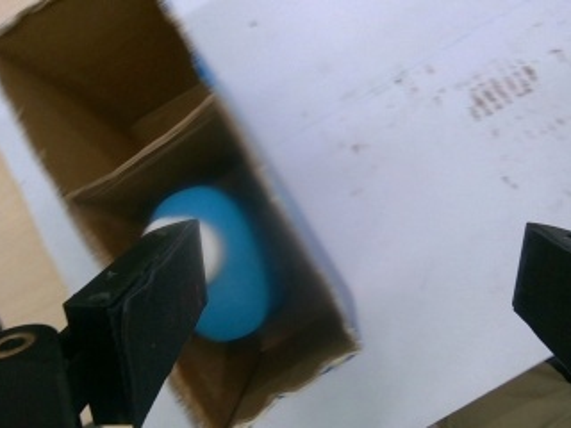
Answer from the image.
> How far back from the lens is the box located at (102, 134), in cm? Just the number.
30.9
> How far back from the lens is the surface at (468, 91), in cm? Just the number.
35.2
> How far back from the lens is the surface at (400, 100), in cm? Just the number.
35.9
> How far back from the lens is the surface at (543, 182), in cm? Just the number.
34.0
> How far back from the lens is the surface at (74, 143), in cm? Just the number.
25.6
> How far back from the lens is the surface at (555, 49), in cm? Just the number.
34.4
